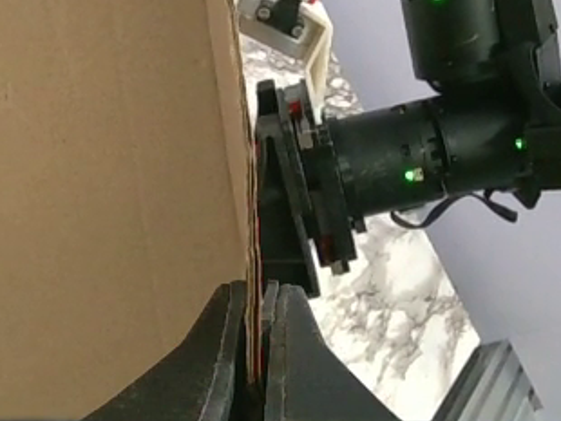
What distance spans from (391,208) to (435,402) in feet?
1.15

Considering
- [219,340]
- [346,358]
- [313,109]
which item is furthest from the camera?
[346,358]

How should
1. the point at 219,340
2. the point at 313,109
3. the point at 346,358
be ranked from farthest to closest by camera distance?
the point at 346,358, the point at 313,109, the point at 219,340

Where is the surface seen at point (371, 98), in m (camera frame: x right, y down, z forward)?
(0.099, -0.121, 0.764)

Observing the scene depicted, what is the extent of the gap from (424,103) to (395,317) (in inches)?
12.98

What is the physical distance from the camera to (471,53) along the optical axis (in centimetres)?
34.9

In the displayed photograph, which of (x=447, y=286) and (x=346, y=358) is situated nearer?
(x=346, y=358)

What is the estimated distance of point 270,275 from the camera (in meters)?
0.38

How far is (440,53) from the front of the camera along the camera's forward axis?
0.36 m

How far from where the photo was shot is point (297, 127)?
0.36 m

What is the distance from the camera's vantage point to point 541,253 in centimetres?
73.5

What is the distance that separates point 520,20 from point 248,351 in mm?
287

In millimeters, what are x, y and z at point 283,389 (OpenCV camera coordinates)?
(0, 22, 88)

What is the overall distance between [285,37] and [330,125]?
54mm

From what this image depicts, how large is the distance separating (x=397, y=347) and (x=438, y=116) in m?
0.33

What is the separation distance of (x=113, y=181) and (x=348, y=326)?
0.47m

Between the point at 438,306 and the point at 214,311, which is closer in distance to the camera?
the point at 214,311

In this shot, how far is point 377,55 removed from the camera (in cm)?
74.3

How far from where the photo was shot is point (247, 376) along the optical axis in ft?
0.33

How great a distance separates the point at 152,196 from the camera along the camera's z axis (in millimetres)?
158

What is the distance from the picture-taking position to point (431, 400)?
2.189 feet

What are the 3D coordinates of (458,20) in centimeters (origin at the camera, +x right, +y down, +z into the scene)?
(8.8, -9.3, 34.6)

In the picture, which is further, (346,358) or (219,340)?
(346,358)
